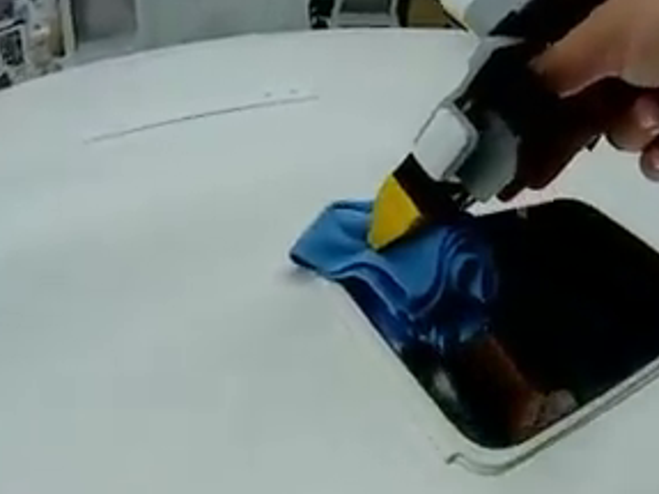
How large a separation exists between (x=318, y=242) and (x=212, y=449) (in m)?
0.129

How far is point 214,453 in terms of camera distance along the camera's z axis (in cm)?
19.1

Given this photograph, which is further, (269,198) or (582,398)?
(269,198)

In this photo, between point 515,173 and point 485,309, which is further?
point 485,309

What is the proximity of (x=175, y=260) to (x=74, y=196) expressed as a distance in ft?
0.601

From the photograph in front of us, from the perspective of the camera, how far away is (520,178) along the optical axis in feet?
0.698

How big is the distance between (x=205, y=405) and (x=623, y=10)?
0.245m

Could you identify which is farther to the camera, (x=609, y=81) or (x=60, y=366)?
(x=60, y=366)

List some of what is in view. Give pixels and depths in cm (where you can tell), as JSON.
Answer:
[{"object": "round white table", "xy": [95, 313], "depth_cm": 27.3}, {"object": "blue cleaning cloth", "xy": [405, 272], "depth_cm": 24.6}, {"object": "dark rectangular mirror", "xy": [611, 309]}]

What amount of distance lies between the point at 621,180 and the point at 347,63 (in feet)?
1.782

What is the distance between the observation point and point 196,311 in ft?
0.889

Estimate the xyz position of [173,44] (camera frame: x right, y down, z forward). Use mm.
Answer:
(-401, -522, 1125)

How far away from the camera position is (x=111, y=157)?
0.494m

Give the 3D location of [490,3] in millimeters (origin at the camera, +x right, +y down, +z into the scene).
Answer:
(64, -107, 182)

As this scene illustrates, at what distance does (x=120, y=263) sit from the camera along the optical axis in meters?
0.317

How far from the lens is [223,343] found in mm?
248

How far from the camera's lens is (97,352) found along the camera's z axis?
0.802ft

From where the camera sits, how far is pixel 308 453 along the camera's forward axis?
190 mm
